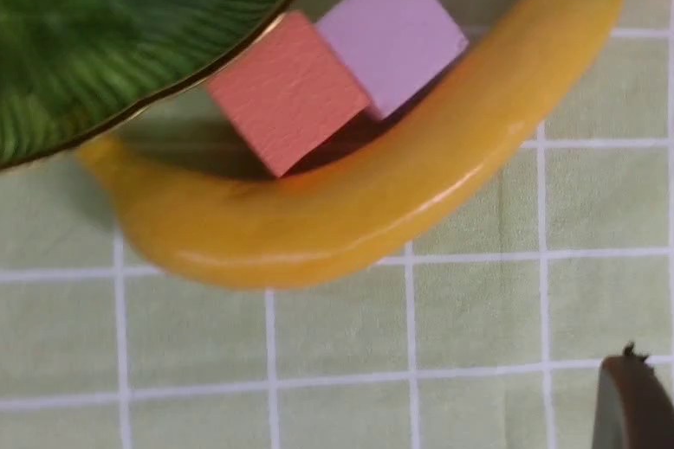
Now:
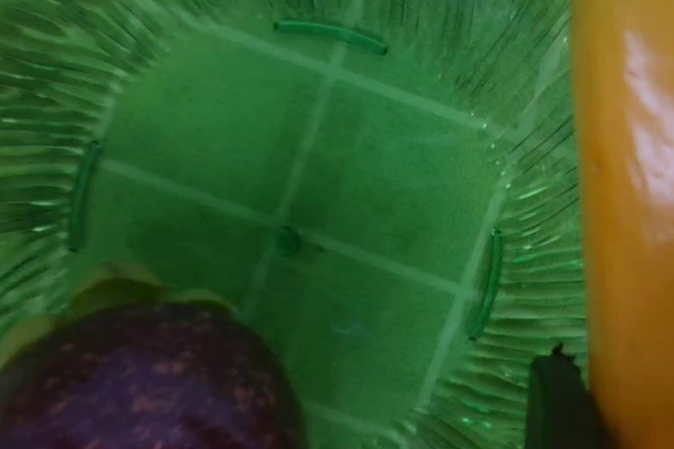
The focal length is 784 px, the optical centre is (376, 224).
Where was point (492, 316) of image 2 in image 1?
out of view
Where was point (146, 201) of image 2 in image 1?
out of view
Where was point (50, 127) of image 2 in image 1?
out of view
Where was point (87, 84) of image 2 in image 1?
out of view
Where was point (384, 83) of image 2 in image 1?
out of view
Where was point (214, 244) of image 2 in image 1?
out of view
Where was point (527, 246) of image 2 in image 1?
out of view
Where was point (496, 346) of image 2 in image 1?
out of view
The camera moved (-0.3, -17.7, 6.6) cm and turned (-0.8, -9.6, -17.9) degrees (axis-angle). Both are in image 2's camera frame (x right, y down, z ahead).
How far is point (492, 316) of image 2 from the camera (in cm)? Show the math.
Same point in image 1: out of view, so can't triangulate
Depth: about 19.3 cm
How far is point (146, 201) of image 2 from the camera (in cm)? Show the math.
Same point in image 1: out of view, so can't triangulate
Depth: about 19.3 cm
